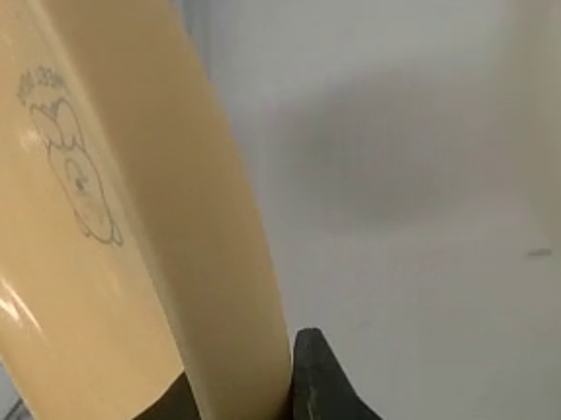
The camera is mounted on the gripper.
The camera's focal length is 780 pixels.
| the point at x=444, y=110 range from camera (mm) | 319 |
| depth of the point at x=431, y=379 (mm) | 322 |
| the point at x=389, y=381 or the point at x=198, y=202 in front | point at x=198, y=202 |
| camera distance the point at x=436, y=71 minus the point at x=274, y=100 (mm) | -70 |
